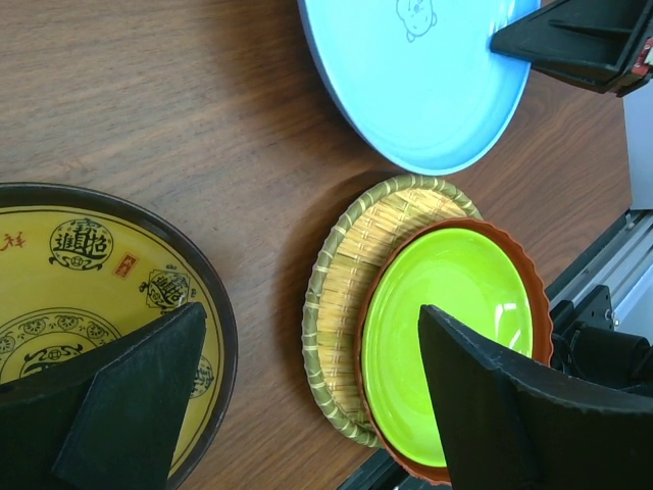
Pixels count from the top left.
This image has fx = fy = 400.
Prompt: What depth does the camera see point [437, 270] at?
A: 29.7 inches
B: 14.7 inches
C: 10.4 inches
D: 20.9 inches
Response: C

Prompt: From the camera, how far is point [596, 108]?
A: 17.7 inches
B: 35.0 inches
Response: A

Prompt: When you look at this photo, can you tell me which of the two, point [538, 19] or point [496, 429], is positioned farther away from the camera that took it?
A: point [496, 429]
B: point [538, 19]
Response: B

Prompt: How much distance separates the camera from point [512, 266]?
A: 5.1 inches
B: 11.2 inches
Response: B

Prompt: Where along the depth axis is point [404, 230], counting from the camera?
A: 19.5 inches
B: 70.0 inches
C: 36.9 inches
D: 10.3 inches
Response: D

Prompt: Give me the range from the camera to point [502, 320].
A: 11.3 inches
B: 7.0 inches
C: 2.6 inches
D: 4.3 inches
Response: A

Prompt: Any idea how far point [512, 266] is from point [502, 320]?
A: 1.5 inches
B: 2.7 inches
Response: A

